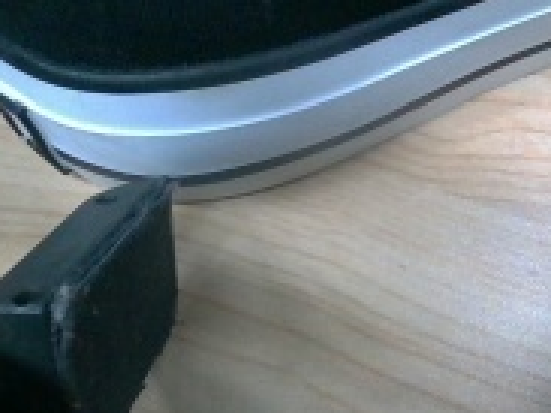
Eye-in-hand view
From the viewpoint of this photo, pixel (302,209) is 11 cm away.
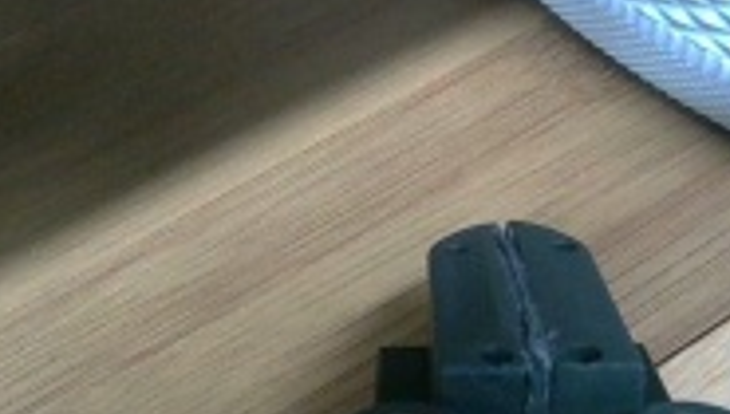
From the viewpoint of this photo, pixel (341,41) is 15 cm away.
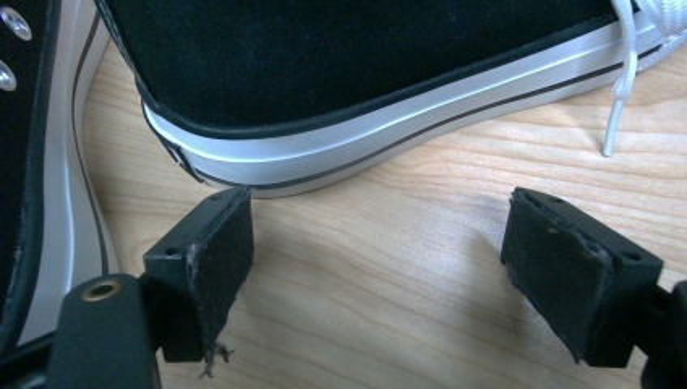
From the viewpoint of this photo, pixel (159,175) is 12 cm away.
